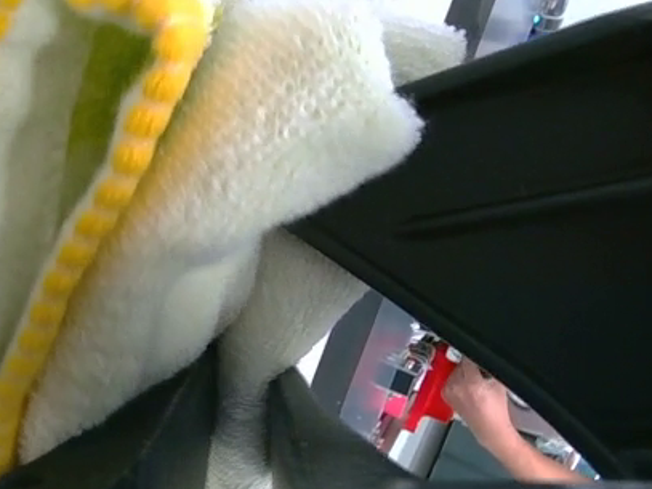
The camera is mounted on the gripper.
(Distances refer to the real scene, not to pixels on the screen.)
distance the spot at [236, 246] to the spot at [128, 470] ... 1.5 in.
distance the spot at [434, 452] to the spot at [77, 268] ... 93.5 in.
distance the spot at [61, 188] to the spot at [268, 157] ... 1.2 in.
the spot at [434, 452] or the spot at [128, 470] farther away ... The spot at [434, 452].
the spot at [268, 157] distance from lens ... 3.5 in.
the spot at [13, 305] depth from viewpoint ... 3.5 in.
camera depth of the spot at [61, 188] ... 3.5 in.
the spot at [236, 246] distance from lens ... 3.8 in.
